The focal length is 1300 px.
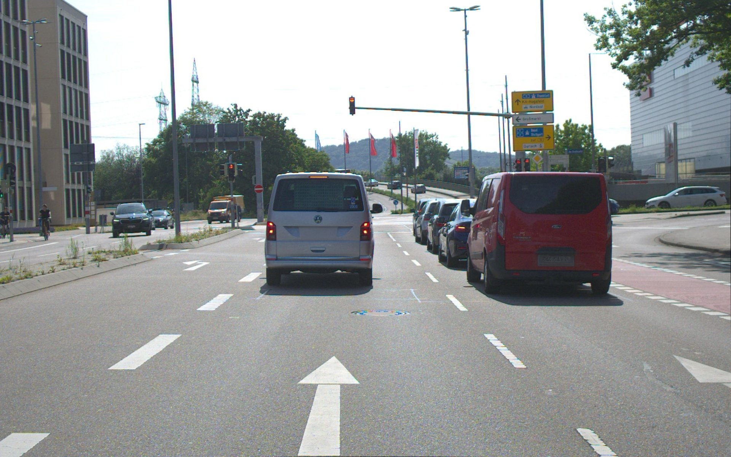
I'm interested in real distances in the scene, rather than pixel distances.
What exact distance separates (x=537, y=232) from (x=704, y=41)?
24.7 meters

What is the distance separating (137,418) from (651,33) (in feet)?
114

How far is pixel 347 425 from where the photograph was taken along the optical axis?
8.75m

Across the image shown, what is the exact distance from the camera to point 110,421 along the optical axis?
8853 mm

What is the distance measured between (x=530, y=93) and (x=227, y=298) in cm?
4409

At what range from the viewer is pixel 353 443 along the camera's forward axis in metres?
8.07

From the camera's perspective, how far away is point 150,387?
10419 millimetres

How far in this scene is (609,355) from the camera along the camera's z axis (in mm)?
12662

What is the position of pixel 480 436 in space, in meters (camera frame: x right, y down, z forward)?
(0.76, 1.36, 8.41)

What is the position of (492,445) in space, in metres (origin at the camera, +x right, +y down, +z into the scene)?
(0.79, 1.35, 8.00)

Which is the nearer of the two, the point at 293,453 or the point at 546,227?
the point at 293,453

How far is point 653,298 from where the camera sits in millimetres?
19734

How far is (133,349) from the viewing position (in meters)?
13.0

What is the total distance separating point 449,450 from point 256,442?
1206 mm

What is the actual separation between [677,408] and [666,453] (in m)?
1.83

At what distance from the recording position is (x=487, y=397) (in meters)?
9.91

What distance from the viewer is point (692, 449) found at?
791 cm

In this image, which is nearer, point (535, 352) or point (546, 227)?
point (535, 352)

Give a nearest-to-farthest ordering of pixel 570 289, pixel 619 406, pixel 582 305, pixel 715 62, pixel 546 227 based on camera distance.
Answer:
pixel 619 406 → pixel 582 305 → pixel 546 227 → pixel 570 289 → pixel 715 62

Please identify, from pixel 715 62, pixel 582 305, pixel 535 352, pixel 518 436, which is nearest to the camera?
pixel 518 436

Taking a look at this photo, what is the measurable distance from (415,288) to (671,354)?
9.31 metres

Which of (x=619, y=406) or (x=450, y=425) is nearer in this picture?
(x=450, y=425)

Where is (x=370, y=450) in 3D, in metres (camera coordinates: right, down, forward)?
(0.04, 1.37, 7.91)
